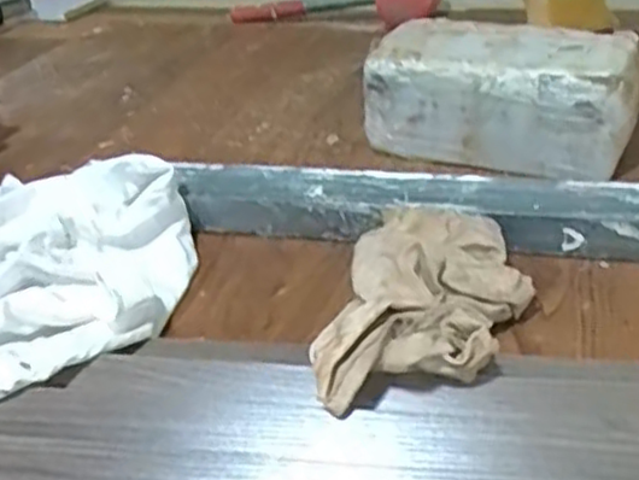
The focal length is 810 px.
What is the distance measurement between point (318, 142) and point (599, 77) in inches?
11.26

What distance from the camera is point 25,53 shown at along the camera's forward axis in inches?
45.09

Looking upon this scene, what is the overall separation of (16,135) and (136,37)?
0.32 m

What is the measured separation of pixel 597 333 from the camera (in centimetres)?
53.3

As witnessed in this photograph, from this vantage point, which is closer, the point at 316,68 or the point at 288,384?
the point at 288,384

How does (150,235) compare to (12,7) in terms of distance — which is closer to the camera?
(150,235)

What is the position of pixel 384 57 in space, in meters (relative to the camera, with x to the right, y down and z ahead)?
(0.059, -0.168, 0.737)

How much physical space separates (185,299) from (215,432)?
173mm

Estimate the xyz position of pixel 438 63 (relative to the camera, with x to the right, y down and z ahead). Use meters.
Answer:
(0.105, -0.157, 0.712)

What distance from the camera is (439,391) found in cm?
45.4

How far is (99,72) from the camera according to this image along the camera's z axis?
1.05 m

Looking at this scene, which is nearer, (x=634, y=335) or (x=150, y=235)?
(x=634, y=335)

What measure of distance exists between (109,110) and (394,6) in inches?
16.05

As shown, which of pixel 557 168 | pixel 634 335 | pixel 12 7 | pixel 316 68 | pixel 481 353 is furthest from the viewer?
pixel 12 7

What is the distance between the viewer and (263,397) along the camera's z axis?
0.46 m

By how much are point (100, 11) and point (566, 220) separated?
93.7cm

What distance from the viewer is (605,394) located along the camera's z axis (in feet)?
1.44

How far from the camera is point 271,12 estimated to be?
116.8 centimetres

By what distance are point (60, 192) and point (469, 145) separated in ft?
1.17

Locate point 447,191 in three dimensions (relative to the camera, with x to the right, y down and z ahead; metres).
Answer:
(0.101, -0.039, 0.637)

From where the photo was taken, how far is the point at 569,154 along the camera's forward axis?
68.4 centimetres

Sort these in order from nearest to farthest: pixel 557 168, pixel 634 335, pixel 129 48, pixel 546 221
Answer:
pixel 634 335 < pixel 546 221 < pixel 557 168 < pixel 129 48

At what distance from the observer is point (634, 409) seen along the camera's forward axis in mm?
427
